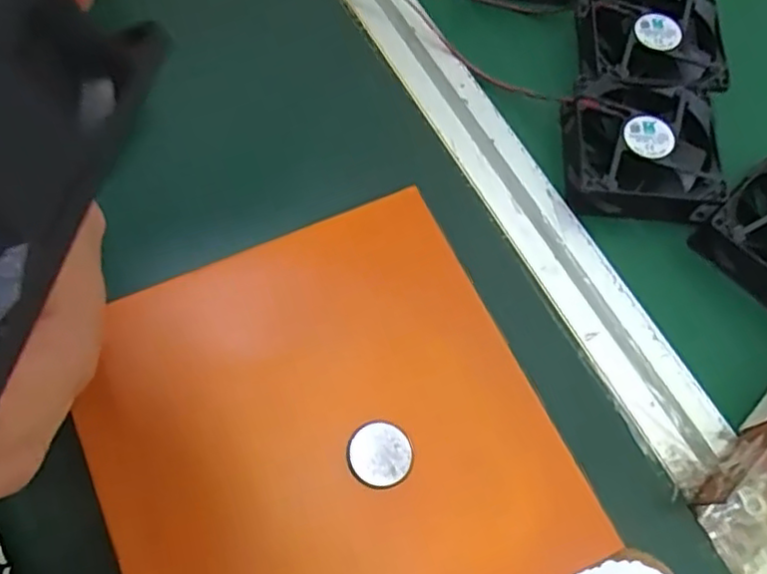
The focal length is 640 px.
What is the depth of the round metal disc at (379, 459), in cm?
28.8
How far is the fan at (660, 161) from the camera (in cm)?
37.3
